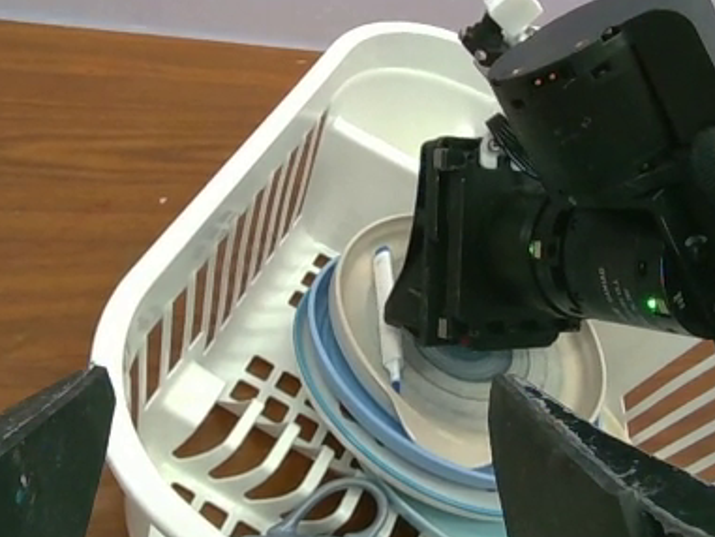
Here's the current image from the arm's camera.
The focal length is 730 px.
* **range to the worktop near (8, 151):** 0.531 m
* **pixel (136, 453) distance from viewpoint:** 0.255 m
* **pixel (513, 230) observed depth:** 0.314 m
